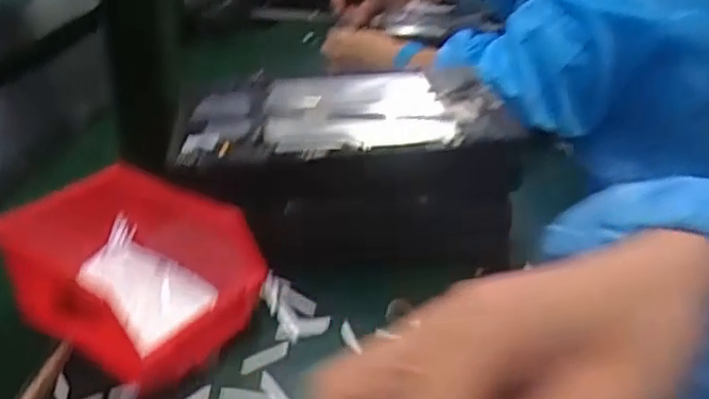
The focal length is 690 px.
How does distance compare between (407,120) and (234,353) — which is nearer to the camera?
(234,353)

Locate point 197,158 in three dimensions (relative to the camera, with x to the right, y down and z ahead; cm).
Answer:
(-10.6, -2.8, 46.1)

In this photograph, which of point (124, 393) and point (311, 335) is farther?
point (311, 335)

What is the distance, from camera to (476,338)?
19.4cm

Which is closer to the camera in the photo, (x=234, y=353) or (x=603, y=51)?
(x=234, y=353)

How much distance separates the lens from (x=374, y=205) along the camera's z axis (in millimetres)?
491

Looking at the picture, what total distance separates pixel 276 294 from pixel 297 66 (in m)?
0.640

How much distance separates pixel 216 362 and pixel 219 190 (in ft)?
0.377

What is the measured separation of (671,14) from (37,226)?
0.566 meters

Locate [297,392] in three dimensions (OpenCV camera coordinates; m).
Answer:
(-0.033, 0.110, 0.400)

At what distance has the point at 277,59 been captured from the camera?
3.468 feet

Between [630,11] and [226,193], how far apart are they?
0.409m

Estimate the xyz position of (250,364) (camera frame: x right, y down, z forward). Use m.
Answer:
(-0.064, 0.100, 0.425)

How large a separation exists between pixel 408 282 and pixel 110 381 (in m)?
0.218

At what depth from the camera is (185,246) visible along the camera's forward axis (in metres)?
0.468

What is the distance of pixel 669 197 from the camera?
269 millimetres

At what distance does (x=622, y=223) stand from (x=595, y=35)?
43.4cm

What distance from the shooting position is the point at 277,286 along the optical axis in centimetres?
49.4

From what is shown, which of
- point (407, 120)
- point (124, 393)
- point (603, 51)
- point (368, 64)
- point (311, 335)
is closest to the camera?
point (124, 393)

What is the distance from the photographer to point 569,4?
66.2cm

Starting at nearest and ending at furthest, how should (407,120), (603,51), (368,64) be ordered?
(407,120), (603,51), (368,64)

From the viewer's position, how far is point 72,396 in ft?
1.302

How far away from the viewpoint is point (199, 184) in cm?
46.3
